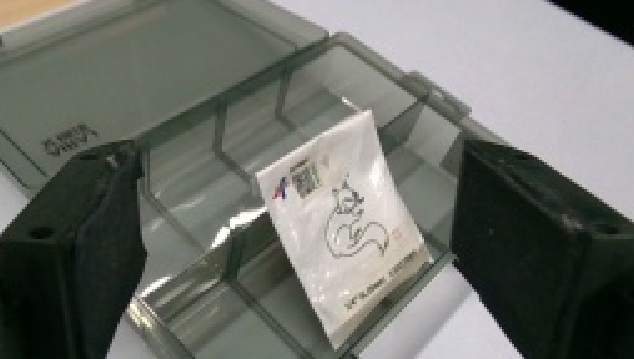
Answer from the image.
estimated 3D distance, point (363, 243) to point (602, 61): 12.4 inches
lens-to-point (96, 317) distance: 3.0 inches
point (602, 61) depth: 17.8 inches
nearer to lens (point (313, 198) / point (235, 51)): Point (313, 198)
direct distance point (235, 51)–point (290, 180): 5.7 inches
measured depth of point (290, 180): 9.1 inches
